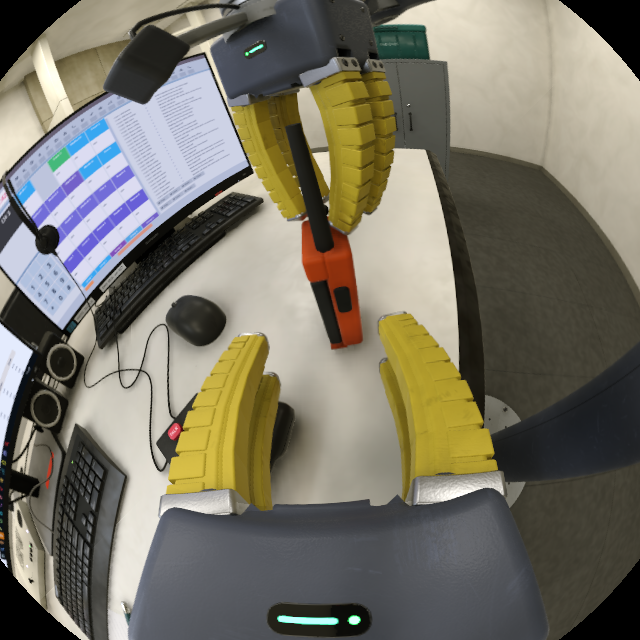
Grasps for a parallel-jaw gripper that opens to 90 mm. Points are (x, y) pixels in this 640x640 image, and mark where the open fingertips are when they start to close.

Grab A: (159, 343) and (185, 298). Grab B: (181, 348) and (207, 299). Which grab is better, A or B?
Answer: B

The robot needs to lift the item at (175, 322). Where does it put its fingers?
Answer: [[178, 347], [215, 298]]

